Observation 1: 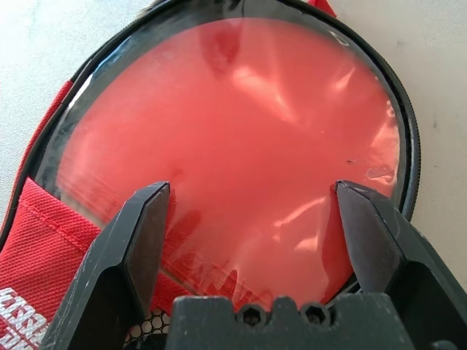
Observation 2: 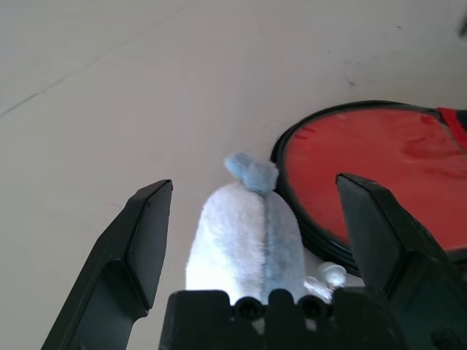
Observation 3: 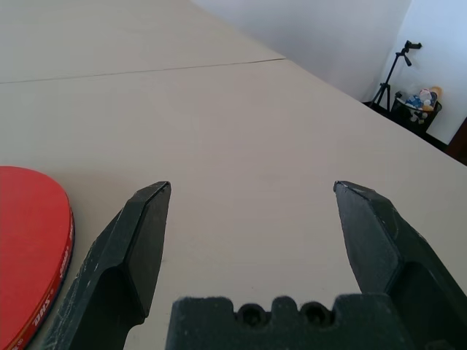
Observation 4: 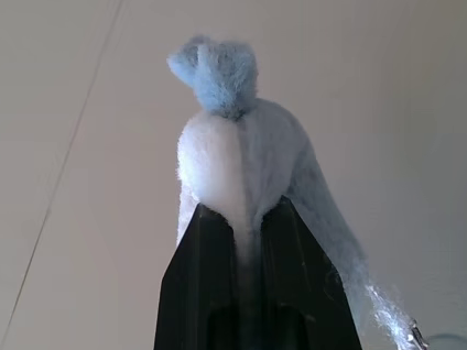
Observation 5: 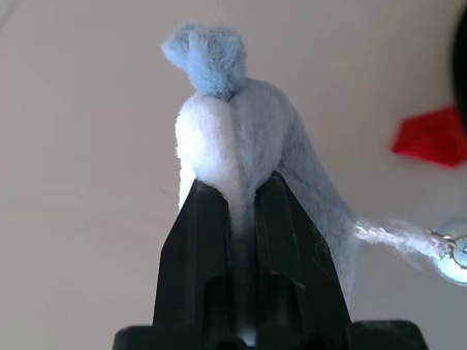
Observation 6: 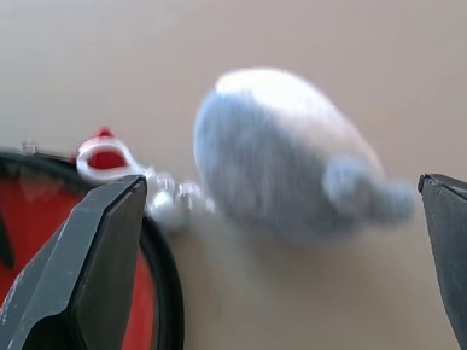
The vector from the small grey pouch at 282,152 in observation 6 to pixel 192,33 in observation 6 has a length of 161 mm.
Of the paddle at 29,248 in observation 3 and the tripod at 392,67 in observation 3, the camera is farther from the tripod.
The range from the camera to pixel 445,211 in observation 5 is 170 mm.
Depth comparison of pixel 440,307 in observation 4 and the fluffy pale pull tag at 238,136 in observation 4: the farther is pixel 440,307 in observation 4.
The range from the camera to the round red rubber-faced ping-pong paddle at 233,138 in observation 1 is 141 mm.
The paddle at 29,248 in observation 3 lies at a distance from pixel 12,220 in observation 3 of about 28 mm.
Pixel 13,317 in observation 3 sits 133 mm from the camera.
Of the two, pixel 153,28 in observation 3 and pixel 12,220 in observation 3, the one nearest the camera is pixel 12,220 in observation 3.
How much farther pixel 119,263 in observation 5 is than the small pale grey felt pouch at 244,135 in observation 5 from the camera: 93 mm.
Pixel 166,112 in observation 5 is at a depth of 238 mm.
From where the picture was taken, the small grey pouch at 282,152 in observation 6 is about 170 mm away.
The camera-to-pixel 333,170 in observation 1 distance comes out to 133 mm.
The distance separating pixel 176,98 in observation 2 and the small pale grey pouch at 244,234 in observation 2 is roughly 265 mm.
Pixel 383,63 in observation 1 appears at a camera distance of 151 mm.
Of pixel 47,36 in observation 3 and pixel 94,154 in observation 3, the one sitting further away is pixel 47,36 in observation 3.
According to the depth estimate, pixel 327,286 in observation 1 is 112 mm from the camera.
